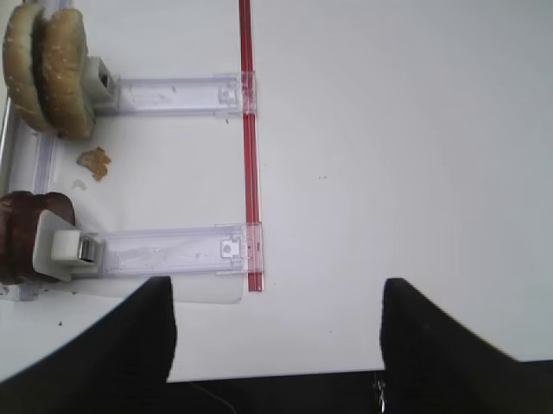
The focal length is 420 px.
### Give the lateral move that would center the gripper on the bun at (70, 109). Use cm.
14.1 cm left

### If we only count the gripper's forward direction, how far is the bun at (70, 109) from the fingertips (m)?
0.193 m

